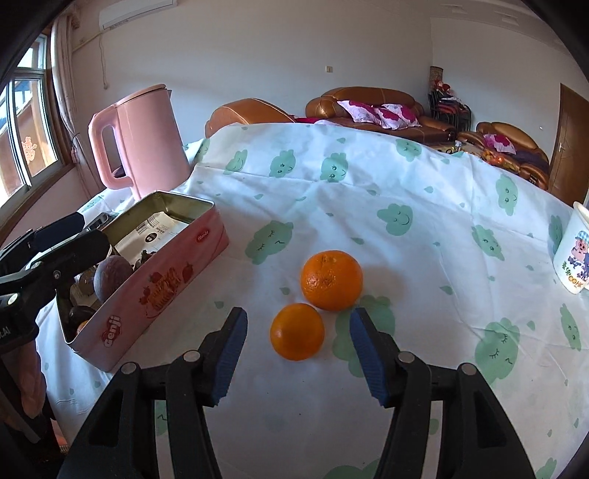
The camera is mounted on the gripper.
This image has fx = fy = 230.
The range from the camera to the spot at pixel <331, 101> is 210.6 centimetres.
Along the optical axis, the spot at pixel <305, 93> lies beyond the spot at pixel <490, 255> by 202.5 centimetres.
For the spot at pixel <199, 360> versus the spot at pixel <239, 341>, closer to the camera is the spot at pixel <199, 360>.
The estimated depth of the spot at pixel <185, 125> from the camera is 185.2 centimetres.
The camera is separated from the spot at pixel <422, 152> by 28.1 centimetres.
